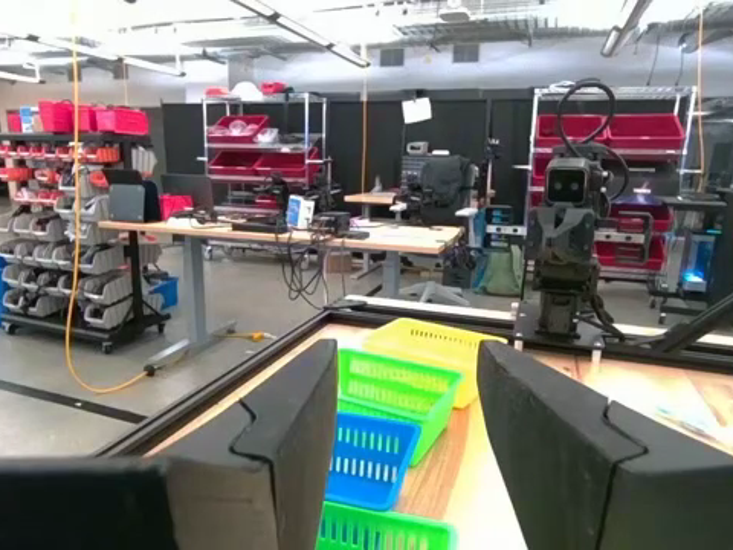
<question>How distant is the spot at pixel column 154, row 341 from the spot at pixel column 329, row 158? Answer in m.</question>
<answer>2.597 m</answer>
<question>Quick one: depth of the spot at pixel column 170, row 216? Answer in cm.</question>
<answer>261.4 cm</answer>
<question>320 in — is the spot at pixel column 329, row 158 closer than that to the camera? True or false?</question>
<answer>true</answer>
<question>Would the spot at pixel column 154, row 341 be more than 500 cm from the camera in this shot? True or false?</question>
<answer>false</answer>
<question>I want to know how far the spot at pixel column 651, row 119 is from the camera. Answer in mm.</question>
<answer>3779 mm</answer>
